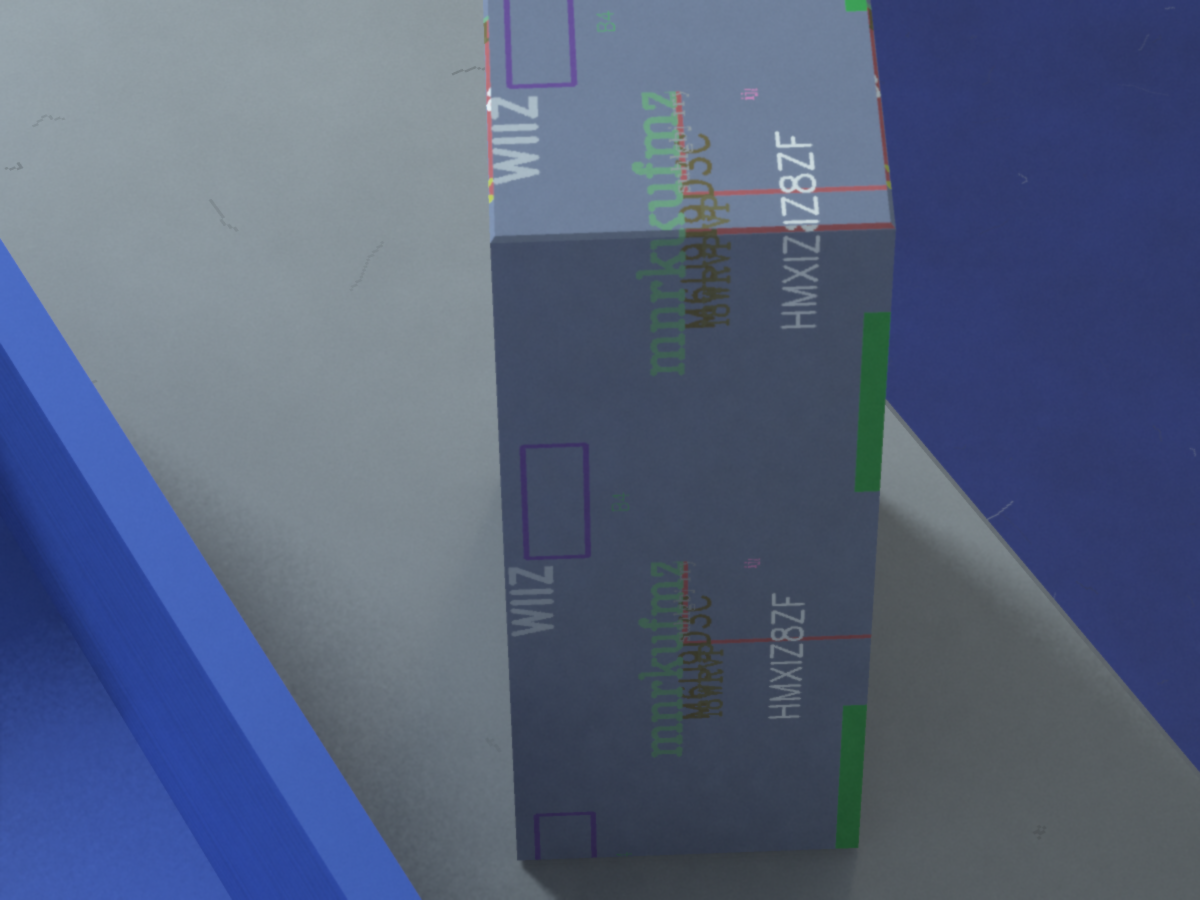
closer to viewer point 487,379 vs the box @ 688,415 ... box @ 688,415
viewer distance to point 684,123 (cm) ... 70.0
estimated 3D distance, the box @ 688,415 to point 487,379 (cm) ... 17.8
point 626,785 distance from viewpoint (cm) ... 79.7
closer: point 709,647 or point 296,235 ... point 709,647
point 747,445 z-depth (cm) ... 72.5
